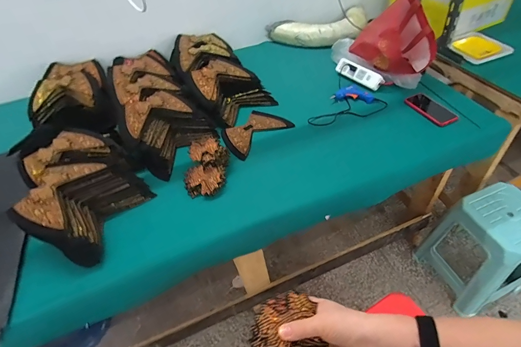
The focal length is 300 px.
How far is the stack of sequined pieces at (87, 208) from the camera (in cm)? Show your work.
Edge pixels: (118, 163), (51, 244)
Actual span ≈ 24.8 cm
Span in the image = √((118 - 51)² + (244 - 163)²) = 105 px
Distance from the camera = focal length · actual span / span in the image = 300 · 24.8 / 105 = 70.9 cm
